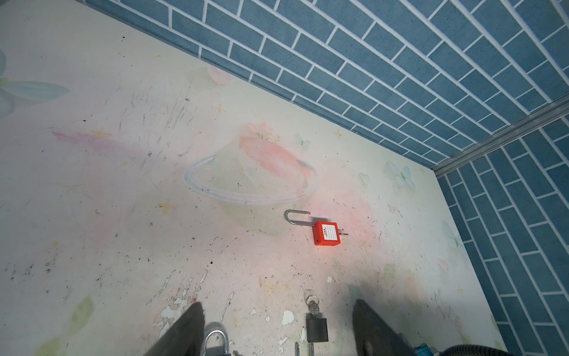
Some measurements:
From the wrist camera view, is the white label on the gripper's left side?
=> No.
